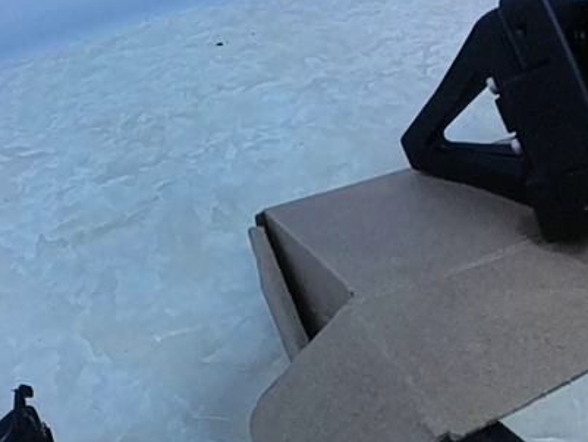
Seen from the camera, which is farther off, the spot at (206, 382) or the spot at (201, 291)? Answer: The spot at (201, 291).
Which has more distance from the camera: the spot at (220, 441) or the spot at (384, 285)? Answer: The spot at (220, 441).
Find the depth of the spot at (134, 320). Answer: 24.6 cm.
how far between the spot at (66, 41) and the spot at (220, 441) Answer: 51.6 cm.
